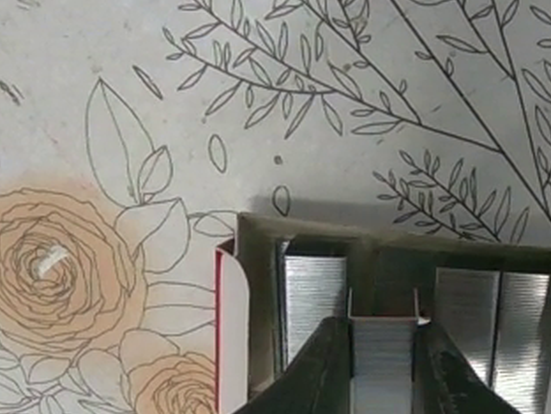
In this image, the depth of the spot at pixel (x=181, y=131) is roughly 15 centimeters.
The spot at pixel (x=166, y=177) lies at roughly 16 centimeters from the camera.
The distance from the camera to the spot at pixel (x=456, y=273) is 14 centimeters.
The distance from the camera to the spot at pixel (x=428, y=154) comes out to 15 centimeters.
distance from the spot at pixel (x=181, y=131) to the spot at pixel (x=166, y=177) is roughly 1 centimeter
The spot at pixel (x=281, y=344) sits 16 centimeters from the camera.
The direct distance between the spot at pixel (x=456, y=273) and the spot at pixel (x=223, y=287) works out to 5 centimeters.
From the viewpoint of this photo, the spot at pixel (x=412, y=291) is 15 centimeters away.
